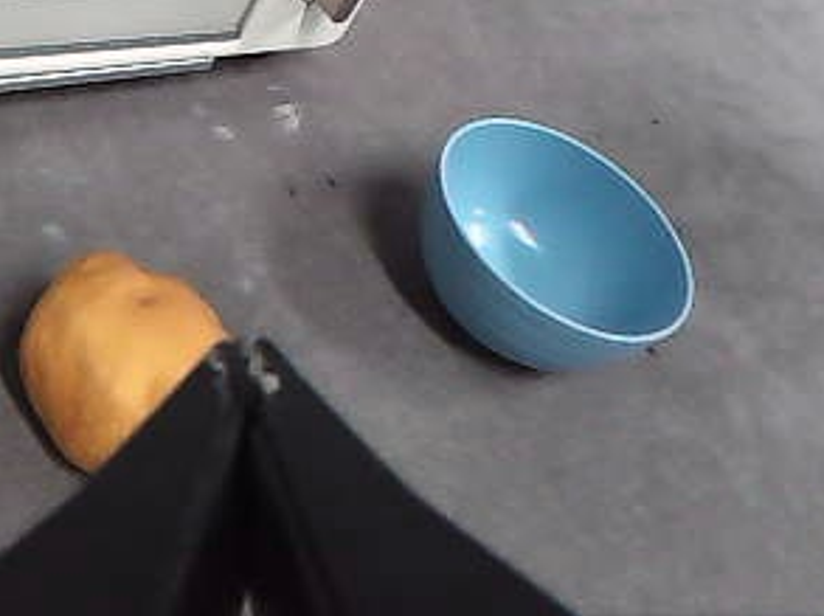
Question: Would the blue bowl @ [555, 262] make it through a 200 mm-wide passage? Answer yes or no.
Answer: Yes

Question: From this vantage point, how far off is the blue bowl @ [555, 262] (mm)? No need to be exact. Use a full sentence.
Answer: The blue bowl @ [555, 262] sits 579 mm from the camera.

